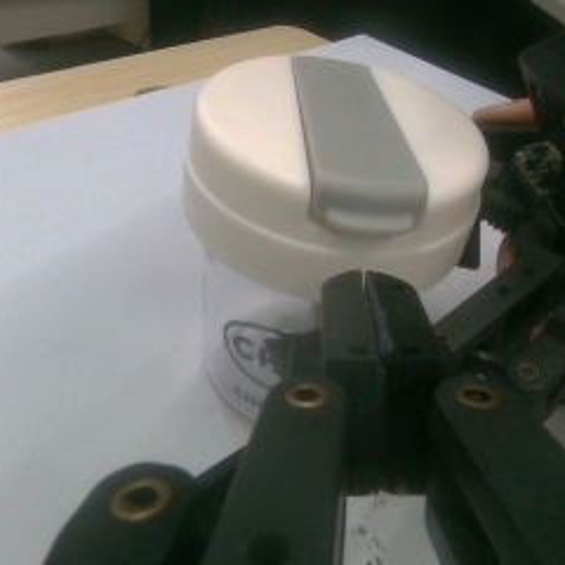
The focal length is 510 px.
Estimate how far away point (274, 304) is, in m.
0.13
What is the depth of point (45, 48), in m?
1.90
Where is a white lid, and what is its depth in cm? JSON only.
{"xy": [340, 165], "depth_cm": 12.0}
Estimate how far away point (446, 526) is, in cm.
7.3
